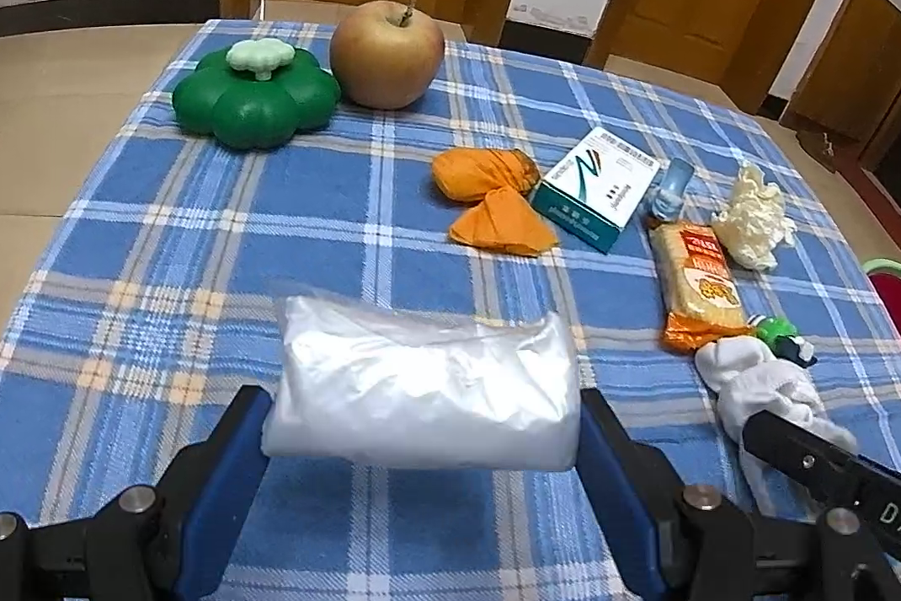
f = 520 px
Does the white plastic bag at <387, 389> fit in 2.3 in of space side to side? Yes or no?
Yes
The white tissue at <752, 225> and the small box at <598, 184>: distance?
About 3.7 in
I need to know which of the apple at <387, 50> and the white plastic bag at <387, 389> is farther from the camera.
The apple
